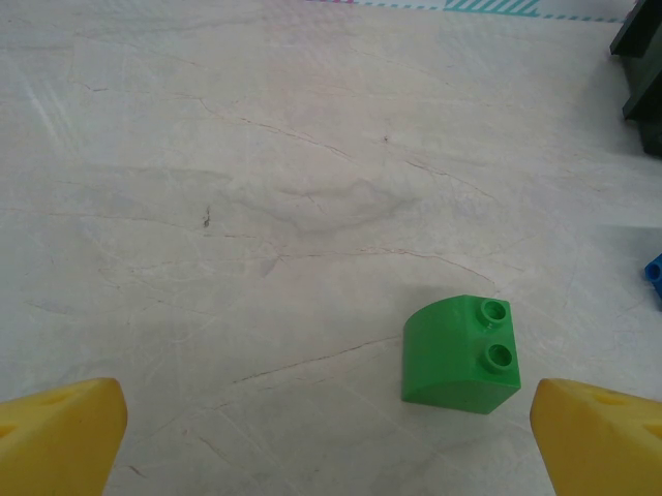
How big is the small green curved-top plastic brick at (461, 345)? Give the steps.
Physical size ~ 4.1 cm
Endpoints: (461, 296), (461, 410)
Size in the image = 410 - 296 = 114 px
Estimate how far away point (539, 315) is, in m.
0.172
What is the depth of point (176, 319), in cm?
16.2
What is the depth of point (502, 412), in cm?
14.7
